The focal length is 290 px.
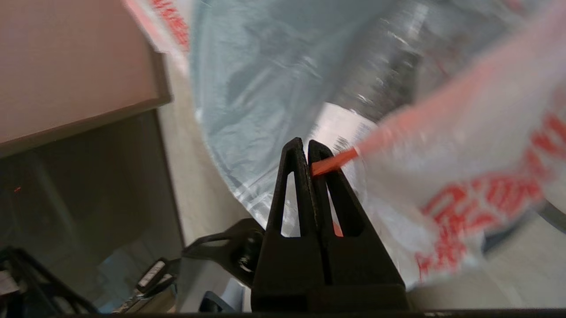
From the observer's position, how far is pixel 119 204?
88.2cm

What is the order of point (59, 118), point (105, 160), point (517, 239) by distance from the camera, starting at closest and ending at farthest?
point (517, 239), point (59, 118), point (105, 160)

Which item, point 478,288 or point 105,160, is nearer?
point 478,288

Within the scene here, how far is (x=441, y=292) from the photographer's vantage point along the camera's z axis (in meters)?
0.516

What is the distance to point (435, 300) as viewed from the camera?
0.531 meters

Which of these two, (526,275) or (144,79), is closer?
(526,275)

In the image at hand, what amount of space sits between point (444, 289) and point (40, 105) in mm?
842

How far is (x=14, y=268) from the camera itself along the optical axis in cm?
42.9

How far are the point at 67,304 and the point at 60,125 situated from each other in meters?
0.374

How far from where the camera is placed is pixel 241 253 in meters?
0.440

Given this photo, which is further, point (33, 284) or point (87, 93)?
point (87, 93)

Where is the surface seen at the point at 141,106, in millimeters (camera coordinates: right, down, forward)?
(-357, -133, 714)

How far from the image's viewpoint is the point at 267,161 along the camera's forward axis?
247 millimetres

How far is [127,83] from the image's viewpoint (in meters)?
0.665

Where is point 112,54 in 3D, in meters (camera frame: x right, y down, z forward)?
(-0.374, -0.231, 0.619)

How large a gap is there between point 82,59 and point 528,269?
0.871 meters

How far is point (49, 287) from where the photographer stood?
0.414 metres

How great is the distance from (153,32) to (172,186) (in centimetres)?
56.0

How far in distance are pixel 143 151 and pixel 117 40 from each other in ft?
1.152

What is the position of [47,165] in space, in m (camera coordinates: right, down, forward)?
(-0.580, 0.016, 0.692)

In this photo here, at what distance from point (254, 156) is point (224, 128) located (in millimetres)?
36

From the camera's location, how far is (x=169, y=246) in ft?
3.594

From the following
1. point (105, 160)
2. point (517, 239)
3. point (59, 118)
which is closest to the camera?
point (517, 239)
